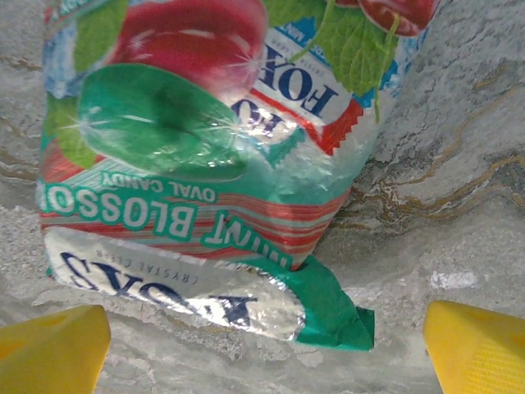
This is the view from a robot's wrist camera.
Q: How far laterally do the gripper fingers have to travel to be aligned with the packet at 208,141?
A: 15mm left
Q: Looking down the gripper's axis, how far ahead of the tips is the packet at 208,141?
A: about 12mm
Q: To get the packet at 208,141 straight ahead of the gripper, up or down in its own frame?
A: up
